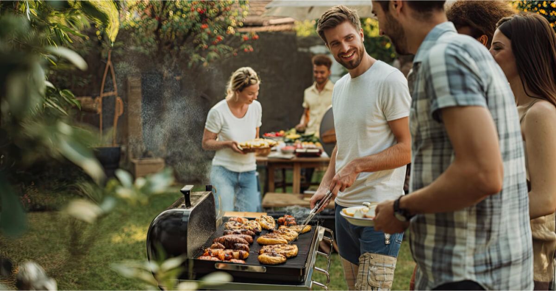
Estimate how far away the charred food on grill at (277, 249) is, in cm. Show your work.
Opposite edges: (259, 250), (298, 251)
Real span ≈ 22.2 cm
Span in the image = √((298 − 259)² + (251 − 250)²) = 39 px
Focal length ≈ 440 px
Depth = focal length × real span ÷ span in the image = 440 × 22.2 ÷ 39 = 250.5 cm
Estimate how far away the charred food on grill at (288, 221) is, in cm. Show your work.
Opposite edges: (277, 220), (296, 220)
Real span ≈ 13.6 cm
Span in the image = 296 − 277 = 19 px
Depth = focal length × real span ÷ span in the image = 440 × 13.6 ÷ 19 = 314.9 cm
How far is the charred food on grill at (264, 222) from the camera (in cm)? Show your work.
Opposite edges: (254, 219), (274, 220)
Real span ≈ 14.6 cm
Span in the image = √((274 − 254)² + (220 − 219)²) = 20 px
Depth = focal length × real span ÷ span in the image = 440 × 14.6 ÷ 20 = 321.2 cm
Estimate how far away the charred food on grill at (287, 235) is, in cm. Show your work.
Opposite edges: (274, 230), (297, 238)
Real span ≈ 16.0 cm
Span in the image = √((297 − 274)² + (238 − 230)²) = 24 px
Depth = focal length × real span ÷ span in the image = 440 × 16.0 ÷ 24 = 293.3 cm
